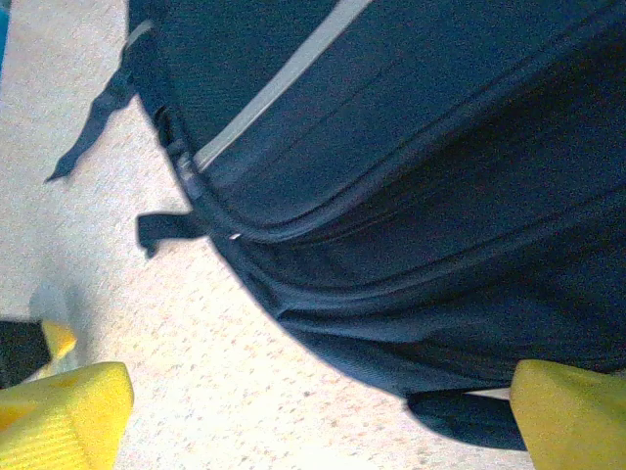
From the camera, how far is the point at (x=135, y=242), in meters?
0.35 m
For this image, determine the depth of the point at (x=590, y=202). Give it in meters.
0.11 m
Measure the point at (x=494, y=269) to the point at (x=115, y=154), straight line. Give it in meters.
0.38 m
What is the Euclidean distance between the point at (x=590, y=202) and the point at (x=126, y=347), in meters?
0.35 m
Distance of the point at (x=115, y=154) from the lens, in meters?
0.38 m
